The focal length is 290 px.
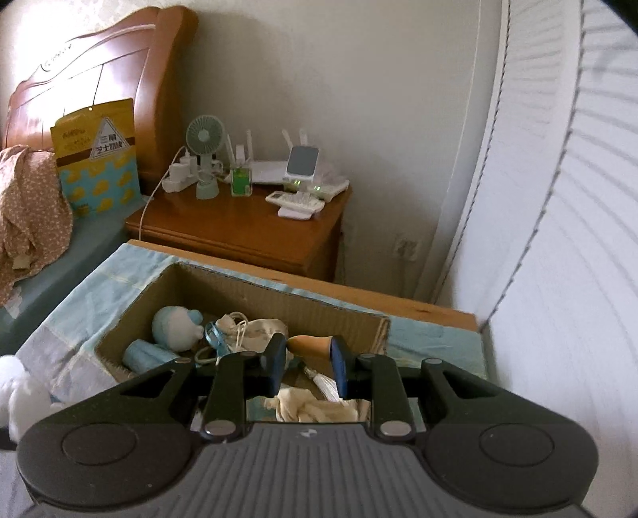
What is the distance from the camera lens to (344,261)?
3.245 feet

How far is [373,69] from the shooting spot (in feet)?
2.047

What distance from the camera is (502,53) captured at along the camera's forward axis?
43.2 centimetres

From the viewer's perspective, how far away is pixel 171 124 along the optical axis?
0.727 meters

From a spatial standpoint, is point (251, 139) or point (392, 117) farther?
point (251, 139)

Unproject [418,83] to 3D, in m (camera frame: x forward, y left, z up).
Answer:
(0.609, -0.280, 0.489)

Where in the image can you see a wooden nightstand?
(247, 235)

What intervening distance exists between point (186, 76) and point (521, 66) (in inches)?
36.57

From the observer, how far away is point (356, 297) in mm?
369

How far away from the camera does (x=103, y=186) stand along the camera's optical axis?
0.655 metres

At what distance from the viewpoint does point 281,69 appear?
68.6 centimetres

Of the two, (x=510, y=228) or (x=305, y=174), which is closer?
(x=510, y=228)

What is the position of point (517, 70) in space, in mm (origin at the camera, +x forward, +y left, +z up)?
(370, -411, 404)

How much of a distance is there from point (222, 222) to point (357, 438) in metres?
0.613

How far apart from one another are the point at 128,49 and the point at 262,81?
49.1 centimetres

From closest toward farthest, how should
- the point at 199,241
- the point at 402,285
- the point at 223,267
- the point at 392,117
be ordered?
the point at 223,267 < the point at 199,241 < the point at 392,117 < the point at 402,285

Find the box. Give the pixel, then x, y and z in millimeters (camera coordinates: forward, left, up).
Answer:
[279,294], at (272, 28, -18)

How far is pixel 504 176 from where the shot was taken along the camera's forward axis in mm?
457

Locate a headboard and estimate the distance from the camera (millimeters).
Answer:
(99,79), 678 millimeters

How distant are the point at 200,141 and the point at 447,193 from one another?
0.666 meters
